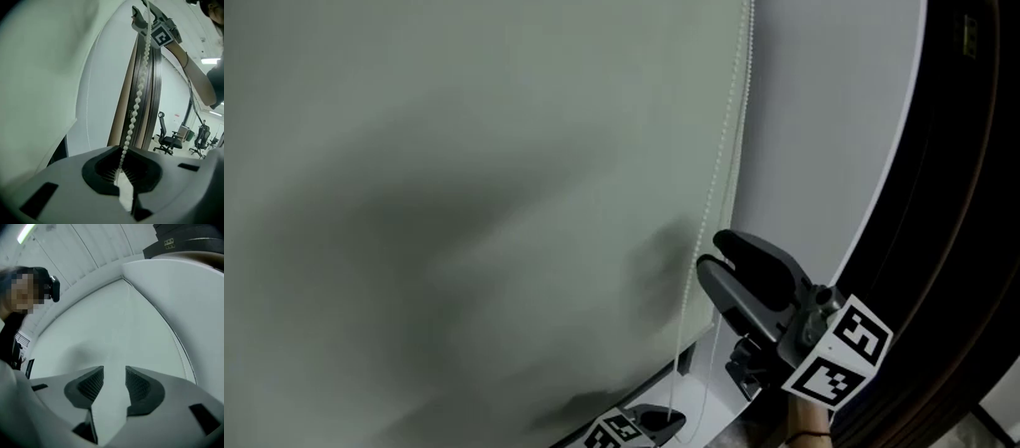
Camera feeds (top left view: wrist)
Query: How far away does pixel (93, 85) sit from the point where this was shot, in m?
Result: roughly 0.292 meters
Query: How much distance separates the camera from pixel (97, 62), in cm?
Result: roughly 26.5 centimeters
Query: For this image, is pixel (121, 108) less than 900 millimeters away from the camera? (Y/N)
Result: Y
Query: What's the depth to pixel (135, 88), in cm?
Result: roughly 41.6 centimeters
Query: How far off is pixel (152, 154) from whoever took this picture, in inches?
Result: roughly 2.5 inches
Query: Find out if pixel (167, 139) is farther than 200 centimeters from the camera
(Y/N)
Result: N
